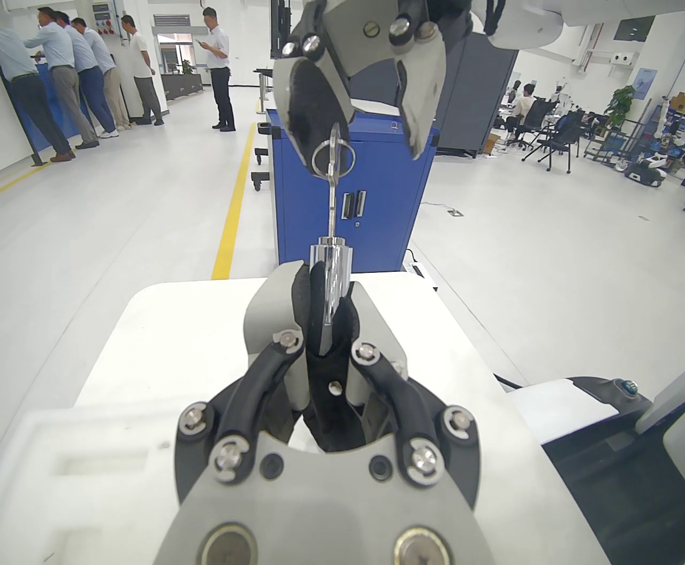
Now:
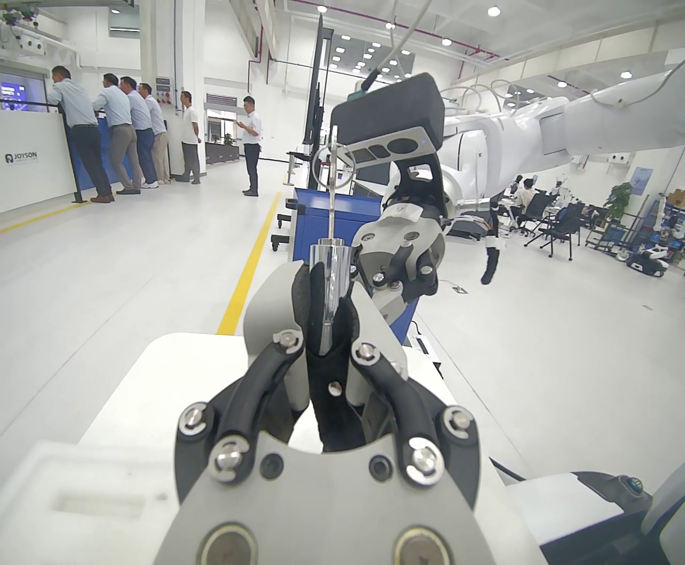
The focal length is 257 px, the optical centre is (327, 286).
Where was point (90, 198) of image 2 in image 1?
[49, 158]
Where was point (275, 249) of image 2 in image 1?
[257, 188]
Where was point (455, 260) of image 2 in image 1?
[450, 181]
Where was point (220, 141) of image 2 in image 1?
[178, 70]
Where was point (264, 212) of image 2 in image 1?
[241, 148]
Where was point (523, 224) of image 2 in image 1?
[521, 137]
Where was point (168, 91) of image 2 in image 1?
[108, 18]
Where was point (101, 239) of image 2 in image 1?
[70, 201]
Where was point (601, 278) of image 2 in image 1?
[599, 190]
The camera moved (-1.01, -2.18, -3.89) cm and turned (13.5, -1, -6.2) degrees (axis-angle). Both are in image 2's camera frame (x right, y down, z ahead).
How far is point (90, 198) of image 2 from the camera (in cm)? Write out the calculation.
Same point in image 1: (49, 158)
Lens distortion: too large to triangulate
Depth ≈ 324.8 cm
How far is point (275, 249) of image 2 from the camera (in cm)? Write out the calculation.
Same point in image 1: (257, 188)
Lens distortion: small
Corrected for the turn = (257, 188) rotated by (-13.5, 1, 6.2) degrees = (273, 247)
Shift in x = 273 − 275 = -2 px, too small to triangulate
Depth ≈ 262.7 cm
